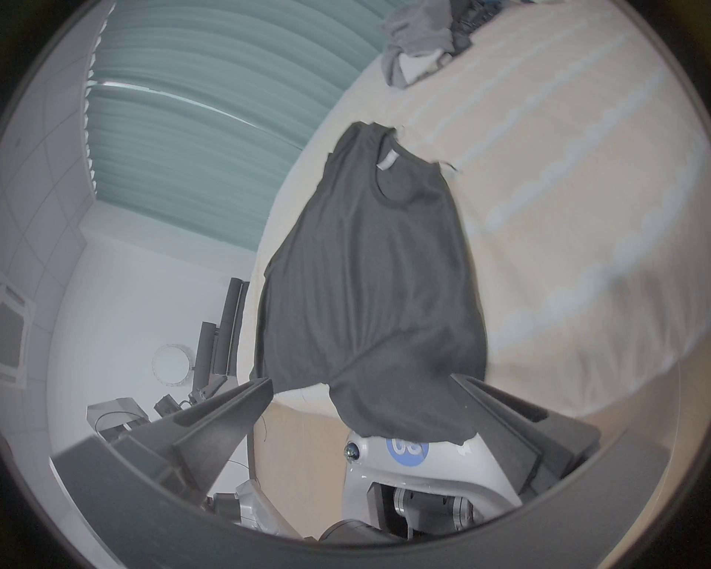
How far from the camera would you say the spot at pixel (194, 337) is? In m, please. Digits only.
1.815

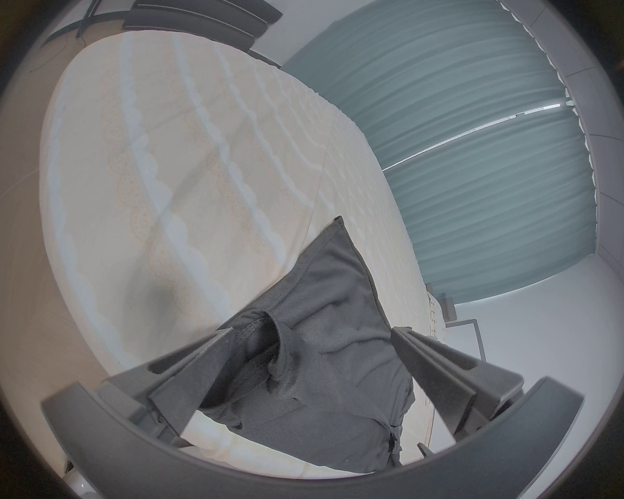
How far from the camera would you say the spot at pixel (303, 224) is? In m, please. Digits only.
0.208

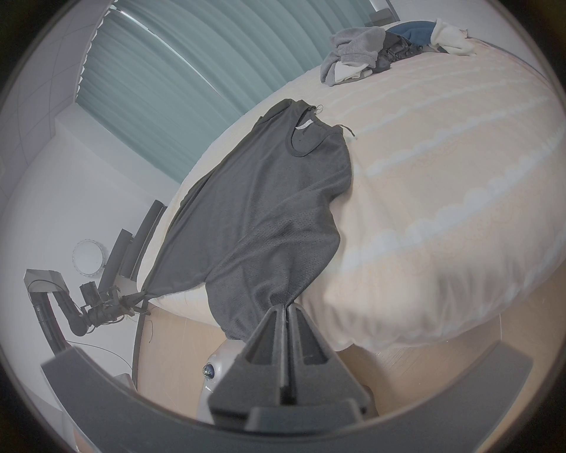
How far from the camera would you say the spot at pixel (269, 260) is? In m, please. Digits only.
0.132

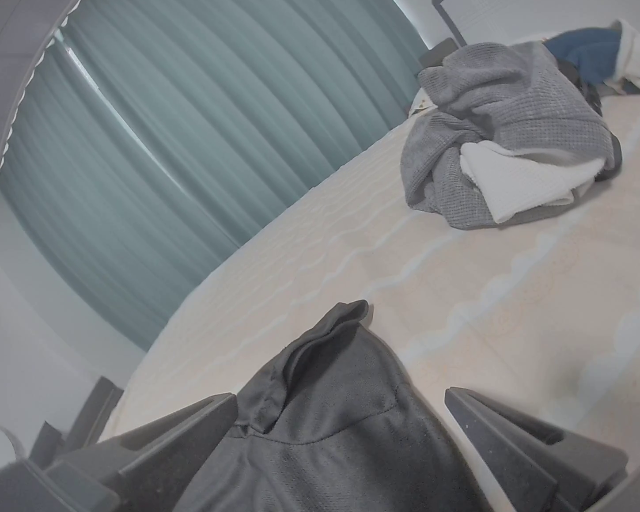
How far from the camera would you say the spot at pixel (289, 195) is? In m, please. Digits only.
1.393

